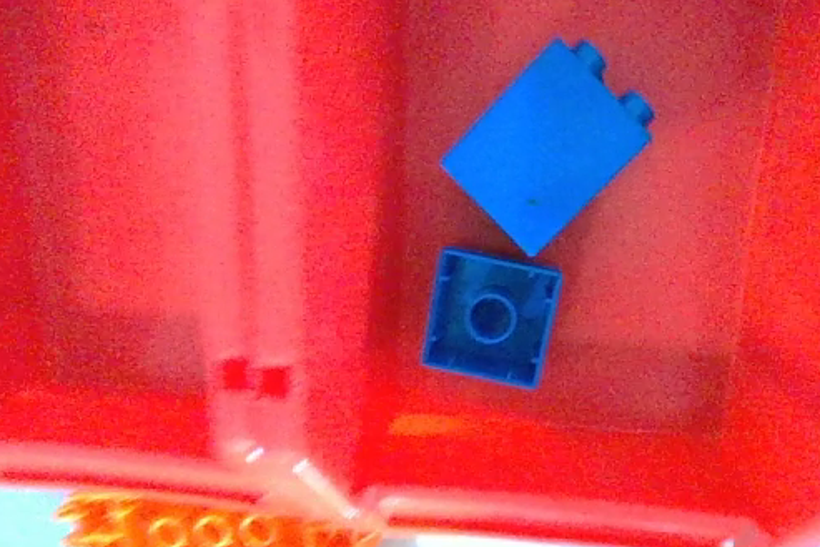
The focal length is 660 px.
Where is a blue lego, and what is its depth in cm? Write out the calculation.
Pixel: (558, 133)
Edge pixels: (484, 210), (604, 87)
Size in the image = √((604 − 484)² + (210 − 87)²) = 172 px
True size ≈ 3.8 cm
Distance = focal length × true size ÷ size in the image = 660 × 3.8 ÷ 172 = 14.6 cm
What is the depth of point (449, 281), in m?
0.177
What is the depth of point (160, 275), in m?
0.206
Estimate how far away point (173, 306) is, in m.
0.208
